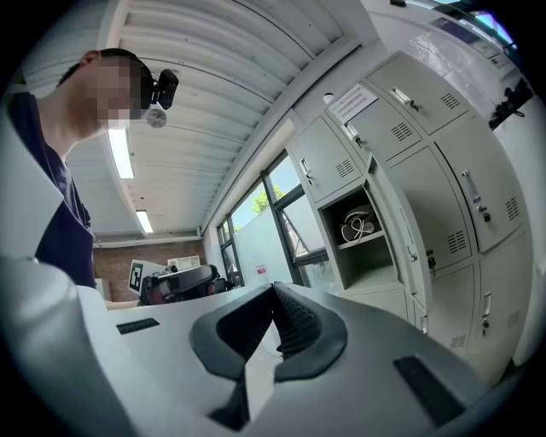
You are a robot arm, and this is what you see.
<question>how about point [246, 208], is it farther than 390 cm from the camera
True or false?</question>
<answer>false</answer>
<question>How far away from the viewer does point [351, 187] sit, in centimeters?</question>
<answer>49.3 cm</answer>
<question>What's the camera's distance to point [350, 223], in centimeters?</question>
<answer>60.4 cm</answer>
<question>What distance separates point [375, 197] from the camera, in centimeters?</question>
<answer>40.2 cm</answer>
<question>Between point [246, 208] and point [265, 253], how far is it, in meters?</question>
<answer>1.042 m</answer>
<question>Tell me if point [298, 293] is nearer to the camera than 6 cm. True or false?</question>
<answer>false</answer>
